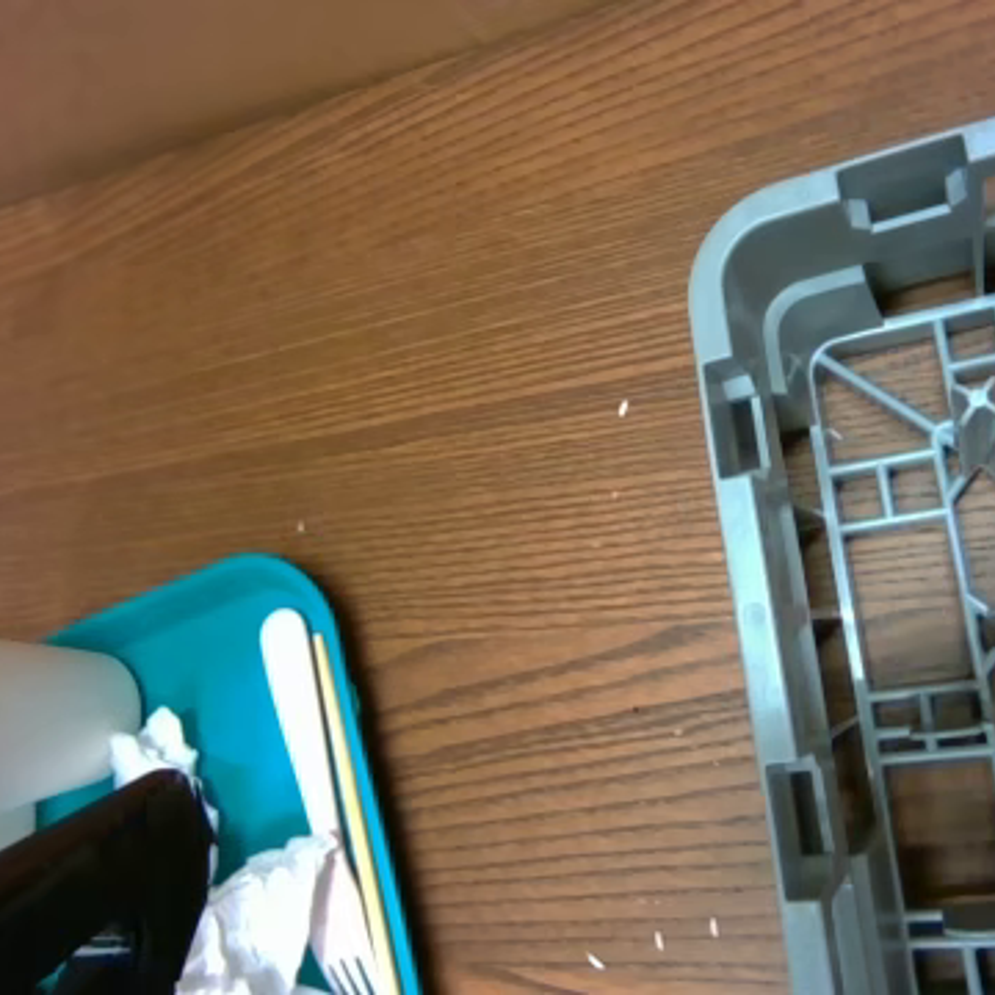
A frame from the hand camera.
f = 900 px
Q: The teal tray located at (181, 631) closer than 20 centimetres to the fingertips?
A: No.
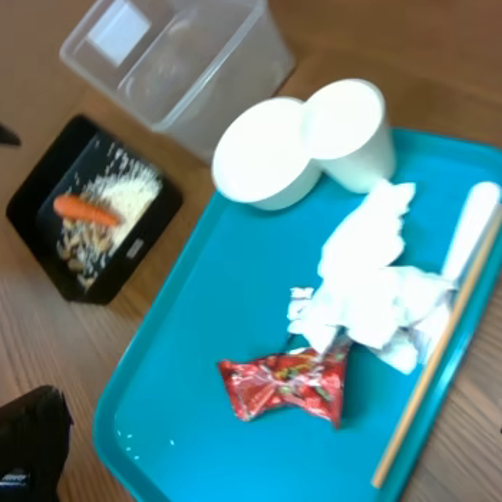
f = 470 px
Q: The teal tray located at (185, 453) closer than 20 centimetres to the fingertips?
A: No.
